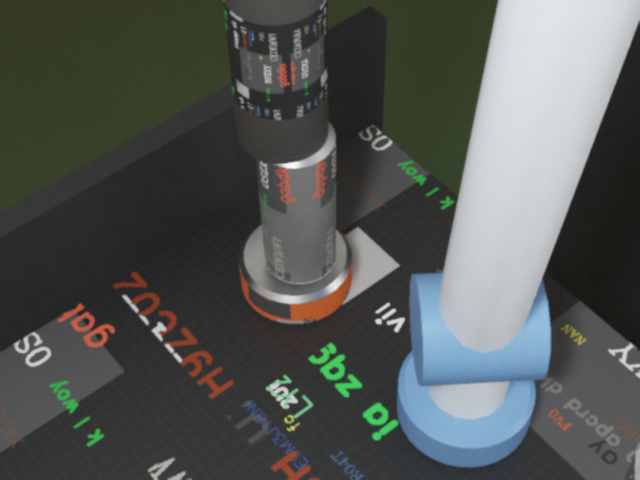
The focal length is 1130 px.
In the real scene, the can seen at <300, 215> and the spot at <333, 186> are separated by 3.0 centimetres, point to point.
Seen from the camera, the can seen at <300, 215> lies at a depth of 76.3 centimetres.
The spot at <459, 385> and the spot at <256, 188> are 27.6 centimetres apart.
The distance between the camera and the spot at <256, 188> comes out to 92.2 centimetres.
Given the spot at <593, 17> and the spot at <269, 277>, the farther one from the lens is the spot at <269, 277>.
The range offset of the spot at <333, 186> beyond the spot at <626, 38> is 33.1 centimetres.
